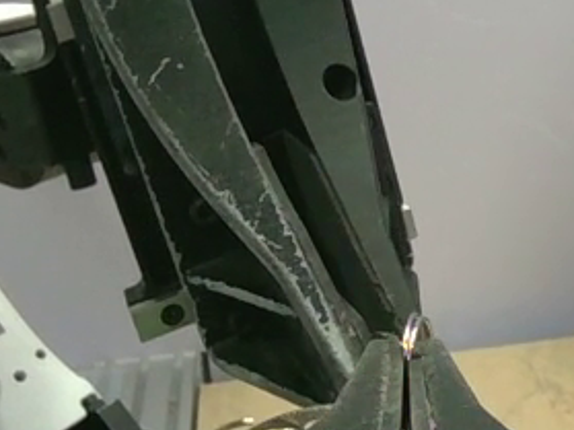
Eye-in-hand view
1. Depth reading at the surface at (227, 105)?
The surface at (227, 105) sits about 198 mm away.
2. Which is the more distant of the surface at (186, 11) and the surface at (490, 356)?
The surface at (490, 356) is deeper.
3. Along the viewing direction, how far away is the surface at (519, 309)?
That's 810 mm.
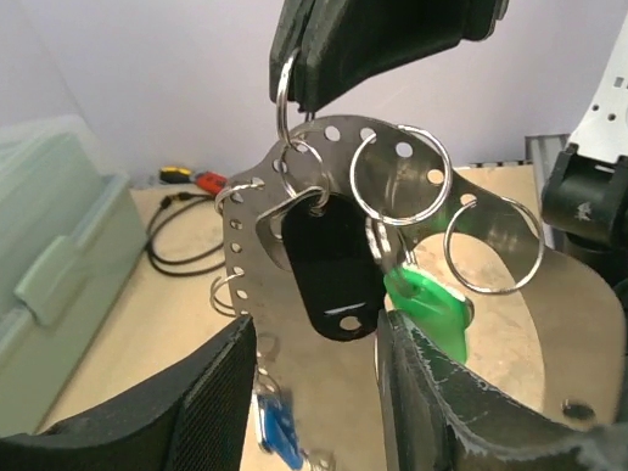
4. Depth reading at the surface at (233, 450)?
The surface at (233, 450) sits about 111 mm away.
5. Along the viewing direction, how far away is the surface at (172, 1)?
That's 759 mm.
